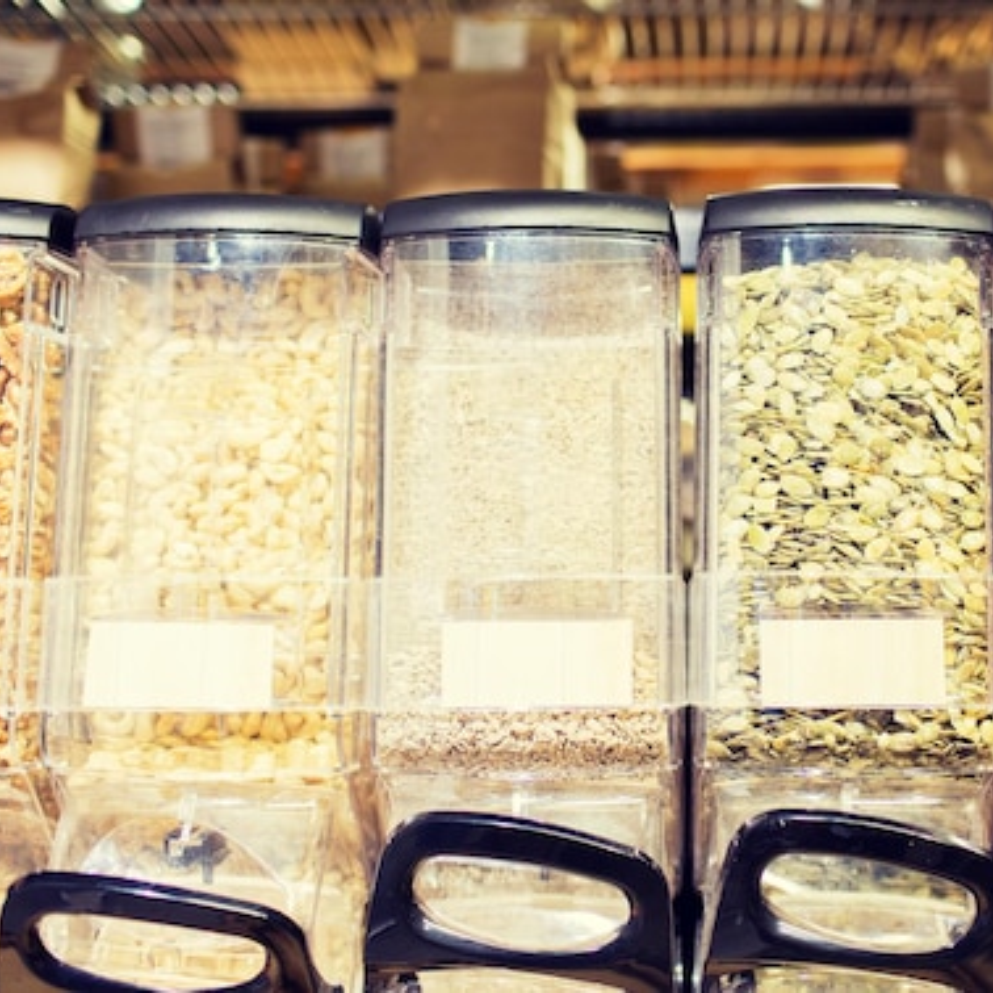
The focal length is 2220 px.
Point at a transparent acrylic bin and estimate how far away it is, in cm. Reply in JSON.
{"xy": [844, 513], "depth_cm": 118.0}
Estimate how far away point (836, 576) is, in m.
1.17
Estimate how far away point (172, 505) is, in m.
1.21
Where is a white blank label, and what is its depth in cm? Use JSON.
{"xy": [537, 663], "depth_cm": 116.5}
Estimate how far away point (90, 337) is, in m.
1.26
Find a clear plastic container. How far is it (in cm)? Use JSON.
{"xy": [531, 531], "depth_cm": 119.3}
